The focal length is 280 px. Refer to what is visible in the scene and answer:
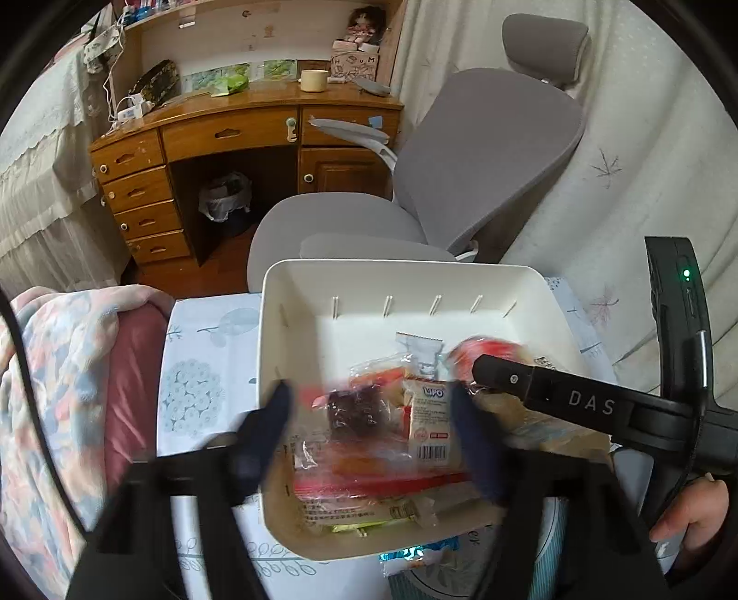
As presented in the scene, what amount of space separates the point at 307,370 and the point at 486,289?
0.756ft

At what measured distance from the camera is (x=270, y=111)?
70.0 cm

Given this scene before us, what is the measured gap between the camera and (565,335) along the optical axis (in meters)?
0.265

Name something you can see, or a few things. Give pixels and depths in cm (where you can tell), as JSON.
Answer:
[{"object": "pale patterned tablecloth", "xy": [203, 369], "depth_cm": 26.8}, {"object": "blanket-covered bed", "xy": [60, 393]}, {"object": "grey office chair", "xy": [461, 162], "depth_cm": 49.6}, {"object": "wooden desk", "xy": [231, 139], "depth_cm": 73.8}, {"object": "white bin", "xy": [294, 332], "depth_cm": 30.8}, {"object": "red round snack packet", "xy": [479, 348]}]

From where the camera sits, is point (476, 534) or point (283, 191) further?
point (283, 191)

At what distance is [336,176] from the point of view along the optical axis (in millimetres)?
964

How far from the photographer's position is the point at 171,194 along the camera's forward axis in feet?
2.693

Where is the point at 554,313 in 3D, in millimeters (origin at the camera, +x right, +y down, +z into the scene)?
(221, 0, 282)

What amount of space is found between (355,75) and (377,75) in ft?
0.319

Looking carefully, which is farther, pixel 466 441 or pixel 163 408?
pixel 163 408

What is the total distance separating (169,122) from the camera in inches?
23.54

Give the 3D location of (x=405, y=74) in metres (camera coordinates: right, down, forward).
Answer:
(0.137, -0.853, 0.738)

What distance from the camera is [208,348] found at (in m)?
0.284

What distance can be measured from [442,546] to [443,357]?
0.202 metres

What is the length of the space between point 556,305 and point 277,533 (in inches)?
13.84

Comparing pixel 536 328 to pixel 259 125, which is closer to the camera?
pixel 536 328

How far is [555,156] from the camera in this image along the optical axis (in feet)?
0.993

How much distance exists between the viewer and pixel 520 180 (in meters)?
0.365
